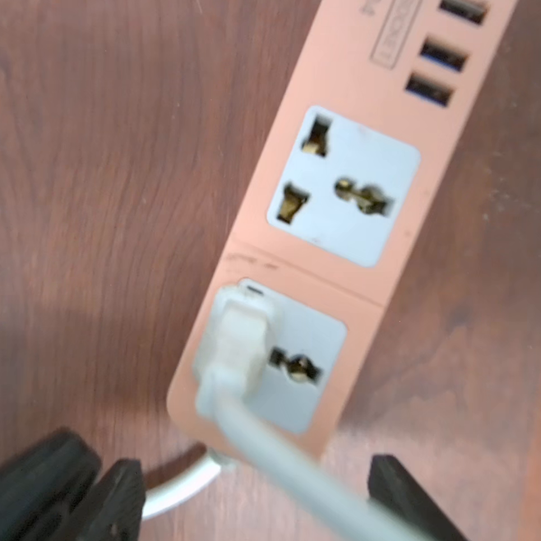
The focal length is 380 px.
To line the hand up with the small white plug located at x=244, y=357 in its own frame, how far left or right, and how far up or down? Left 0.2 in, up 1.1 in
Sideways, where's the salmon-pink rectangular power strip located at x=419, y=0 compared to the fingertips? Right 1.6 in
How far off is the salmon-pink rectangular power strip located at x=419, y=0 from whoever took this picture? 3.9 in
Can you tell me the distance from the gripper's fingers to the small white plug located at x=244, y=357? 1.2 in
